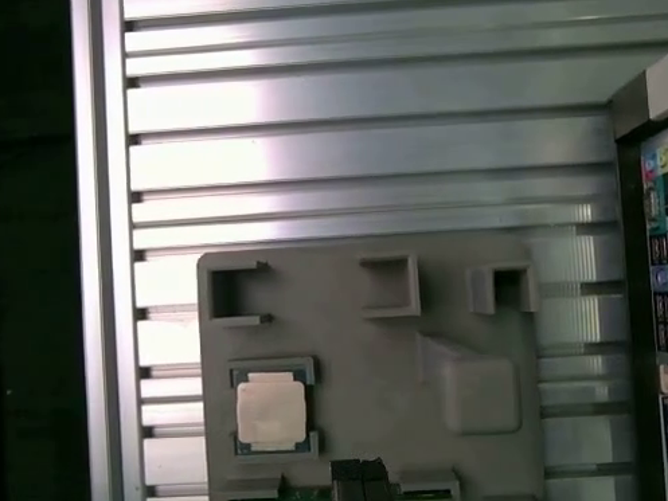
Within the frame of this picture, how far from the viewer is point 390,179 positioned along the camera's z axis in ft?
1.183

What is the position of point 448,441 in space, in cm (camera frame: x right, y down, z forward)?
(7.4, 12.4, 34.0)

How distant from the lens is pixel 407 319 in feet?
1.137

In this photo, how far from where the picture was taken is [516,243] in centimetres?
35.1

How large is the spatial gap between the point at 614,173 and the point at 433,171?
0.394 feet

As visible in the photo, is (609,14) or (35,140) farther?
(35,140)

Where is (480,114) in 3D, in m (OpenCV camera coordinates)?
(0.098, -0.091, 0.364)

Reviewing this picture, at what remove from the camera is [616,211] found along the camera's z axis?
355 mm

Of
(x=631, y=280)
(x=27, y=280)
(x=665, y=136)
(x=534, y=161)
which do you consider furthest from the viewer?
(x=27, y=280)

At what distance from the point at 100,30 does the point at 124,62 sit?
0.029 m

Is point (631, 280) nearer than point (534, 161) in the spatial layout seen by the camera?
Yes

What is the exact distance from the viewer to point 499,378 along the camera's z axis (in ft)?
0.674

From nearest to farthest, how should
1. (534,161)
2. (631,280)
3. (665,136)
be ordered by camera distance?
(665,136)
(631,280)
(534,161)

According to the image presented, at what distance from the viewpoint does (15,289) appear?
119.1 cm

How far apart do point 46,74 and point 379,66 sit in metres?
1.125

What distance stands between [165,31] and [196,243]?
14.9 centimetres

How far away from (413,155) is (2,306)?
46.18 inches

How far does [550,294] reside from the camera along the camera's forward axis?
352mm

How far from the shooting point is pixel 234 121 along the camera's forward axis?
14.39 inches

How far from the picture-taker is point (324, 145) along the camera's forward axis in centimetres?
36.3

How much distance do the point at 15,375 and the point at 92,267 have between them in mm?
1025

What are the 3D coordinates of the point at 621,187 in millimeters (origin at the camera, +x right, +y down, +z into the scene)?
(181, -40, 338)

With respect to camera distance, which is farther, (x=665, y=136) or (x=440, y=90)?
(x=440, y=90)
